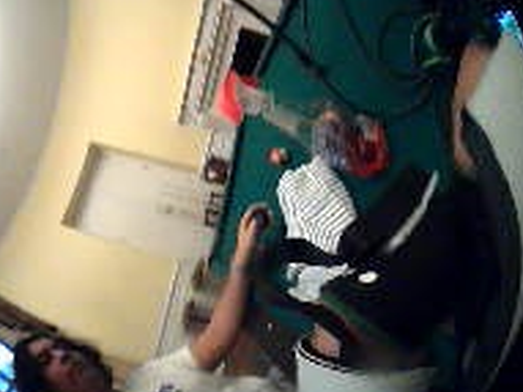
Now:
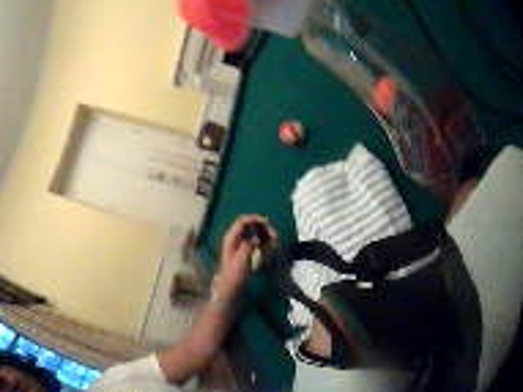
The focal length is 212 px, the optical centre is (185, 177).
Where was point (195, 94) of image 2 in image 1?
[199, 132]
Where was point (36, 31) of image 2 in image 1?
[51, 73]
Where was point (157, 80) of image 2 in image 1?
[163, 120]
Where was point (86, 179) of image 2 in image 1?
[98, 214]
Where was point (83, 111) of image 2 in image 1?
[95, 150]
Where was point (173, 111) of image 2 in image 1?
[180, 148]
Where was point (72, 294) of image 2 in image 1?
[84, 322]
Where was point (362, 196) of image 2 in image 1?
[313, 181]
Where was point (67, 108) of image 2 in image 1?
[80, 147]
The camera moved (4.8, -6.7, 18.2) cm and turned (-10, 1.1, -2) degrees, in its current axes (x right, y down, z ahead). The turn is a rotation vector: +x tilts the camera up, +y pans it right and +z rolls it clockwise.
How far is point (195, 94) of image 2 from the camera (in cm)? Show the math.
In image 1: (199, 132)
Lens distortion: small
Without the rotation = (199, 132) rotated by (10, -1.1, 2) degrees = (198, 92)
Disparity in x = 198 - 195 = 3 px, too small to triangulate
Depth by eye ≈ 282.6 cm
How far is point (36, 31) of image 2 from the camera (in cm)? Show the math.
In image 1: (51, 73)
Lens distortion: too large to triangulate
Depth by eye ≈ 238.5 cm
